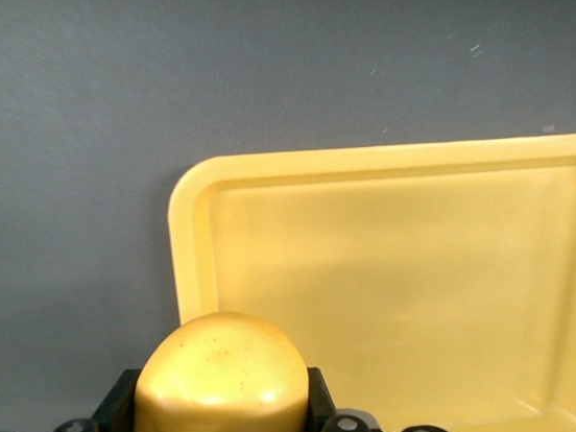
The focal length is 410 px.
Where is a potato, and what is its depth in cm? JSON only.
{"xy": [221, 398], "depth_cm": 12.1}
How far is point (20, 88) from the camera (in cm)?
24.8
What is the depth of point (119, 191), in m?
0.270
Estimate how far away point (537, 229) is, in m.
0.305
